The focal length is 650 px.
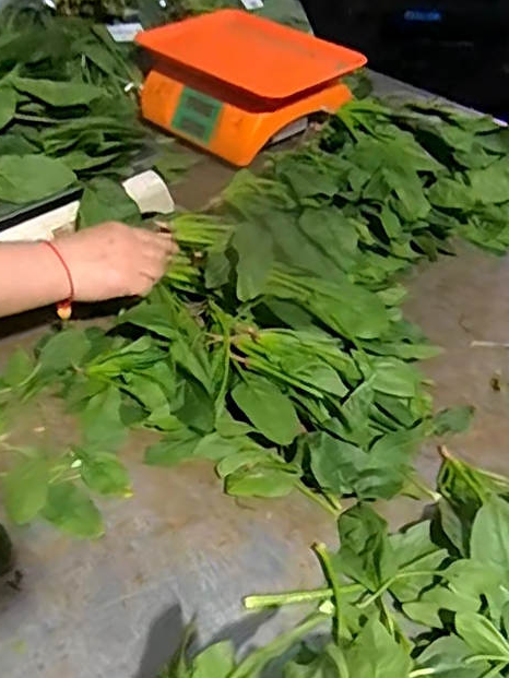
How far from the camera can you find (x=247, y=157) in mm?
940

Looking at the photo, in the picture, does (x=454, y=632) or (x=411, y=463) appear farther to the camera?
(x=411, y=463)

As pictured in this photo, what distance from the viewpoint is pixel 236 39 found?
1061mm

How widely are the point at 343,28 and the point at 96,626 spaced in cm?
159.7

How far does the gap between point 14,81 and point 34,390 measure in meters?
0.33

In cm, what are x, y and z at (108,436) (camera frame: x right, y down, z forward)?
(-13.4, 9.0, 58.9)

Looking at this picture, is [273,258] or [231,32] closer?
[273,258]

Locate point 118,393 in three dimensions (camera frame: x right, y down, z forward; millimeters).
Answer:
(-132, 53, 624)

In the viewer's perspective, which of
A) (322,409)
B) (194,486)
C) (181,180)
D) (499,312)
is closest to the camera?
(194,486)

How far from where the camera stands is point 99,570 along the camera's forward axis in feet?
1.63

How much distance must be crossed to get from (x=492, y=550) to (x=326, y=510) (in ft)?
0.45

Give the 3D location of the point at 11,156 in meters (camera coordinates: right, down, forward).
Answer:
(-0.257, -0.192, 0.694)

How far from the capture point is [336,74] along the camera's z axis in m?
0.97

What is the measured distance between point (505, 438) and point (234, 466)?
0.26 m

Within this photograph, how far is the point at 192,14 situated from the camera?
1136mm

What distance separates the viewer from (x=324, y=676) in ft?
1.26

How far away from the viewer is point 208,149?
3.145ft

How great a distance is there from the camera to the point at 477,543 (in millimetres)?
503

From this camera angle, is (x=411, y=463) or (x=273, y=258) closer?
(x=411, y=463)

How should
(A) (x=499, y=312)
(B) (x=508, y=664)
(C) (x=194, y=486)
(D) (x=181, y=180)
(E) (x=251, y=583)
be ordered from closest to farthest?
(B) (x=508, y=664)
(E) (x=251, y=583)
(C) (x=194, y=486)
(A) (x=499, y=312)
(D) (x=181, y=180)

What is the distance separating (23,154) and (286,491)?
0.45m

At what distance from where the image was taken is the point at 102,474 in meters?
0.56

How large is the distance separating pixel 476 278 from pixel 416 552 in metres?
0.40
